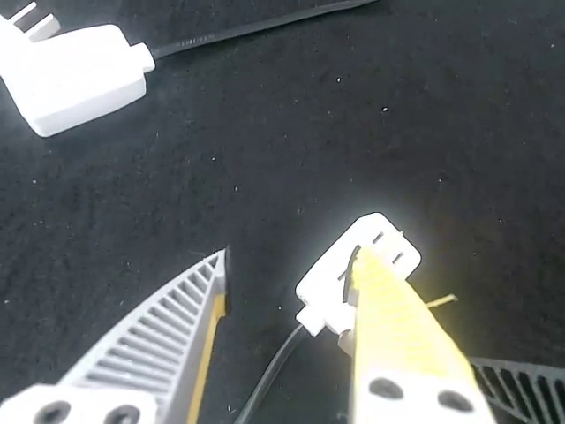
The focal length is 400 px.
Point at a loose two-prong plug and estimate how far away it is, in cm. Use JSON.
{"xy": [75, 74], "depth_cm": 16.7}
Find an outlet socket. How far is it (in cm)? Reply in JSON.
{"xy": [330, 268], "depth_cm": 16.7}
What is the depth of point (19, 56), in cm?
16.3
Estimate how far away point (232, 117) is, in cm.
19.6
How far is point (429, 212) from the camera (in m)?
0.203
